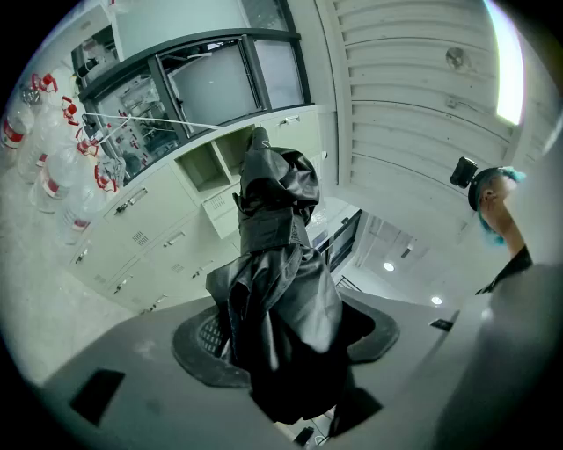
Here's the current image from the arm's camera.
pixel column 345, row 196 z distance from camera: 213.5 cm.
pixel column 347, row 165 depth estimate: 179.9 cm.
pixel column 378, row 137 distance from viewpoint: 126.6 cm.
